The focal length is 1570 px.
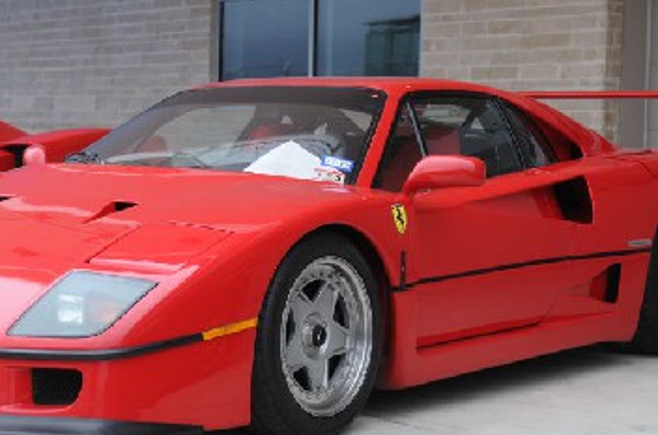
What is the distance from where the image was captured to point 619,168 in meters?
6.12

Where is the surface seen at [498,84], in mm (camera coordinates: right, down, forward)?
(1188, -933, 11057)

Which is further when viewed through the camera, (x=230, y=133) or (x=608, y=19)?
(x=608, y=19)

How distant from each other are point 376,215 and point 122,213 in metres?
0.77

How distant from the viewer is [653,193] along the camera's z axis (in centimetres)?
626

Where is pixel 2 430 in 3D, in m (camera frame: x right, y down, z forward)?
(-0.83, 0.54, 3.95)

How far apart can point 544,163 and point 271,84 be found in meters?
1.09

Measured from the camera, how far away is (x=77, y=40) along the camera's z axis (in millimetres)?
15474

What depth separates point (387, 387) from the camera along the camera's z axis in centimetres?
492

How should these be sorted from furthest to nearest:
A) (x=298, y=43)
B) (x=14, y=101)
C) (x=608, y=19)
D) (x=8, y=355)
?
(x=14, y=101), (x=298, y=43), (x=608, y=19), (x=8, y=355)

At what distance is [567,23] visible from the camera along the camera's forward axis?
10.5 metres

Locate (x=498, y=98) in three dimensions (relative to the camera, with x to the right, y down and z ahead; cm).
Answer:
(63, -44, 585)

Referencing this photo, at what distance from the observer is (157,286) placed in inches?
161

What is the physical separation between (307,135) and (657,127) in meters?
5.84

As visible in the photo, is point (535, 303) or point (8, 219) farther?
point (535, 303)

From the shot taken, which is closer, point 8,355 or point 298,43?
point 8,355

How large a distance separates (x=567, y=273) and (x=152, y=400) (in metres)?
2.15

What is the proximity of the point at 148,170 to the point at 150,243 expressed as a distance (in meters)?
0.87

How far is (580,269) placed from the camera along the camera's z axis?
5787mm

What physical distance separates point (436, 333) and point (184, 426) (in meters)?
1.19

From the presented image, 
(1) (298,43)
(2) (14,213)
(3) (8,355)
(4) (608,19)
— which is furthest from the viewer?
(1) (298,43)

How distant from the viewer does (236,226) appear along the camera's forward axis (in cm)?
434

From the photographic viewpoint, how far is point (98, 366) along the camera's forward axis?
13.0 ft
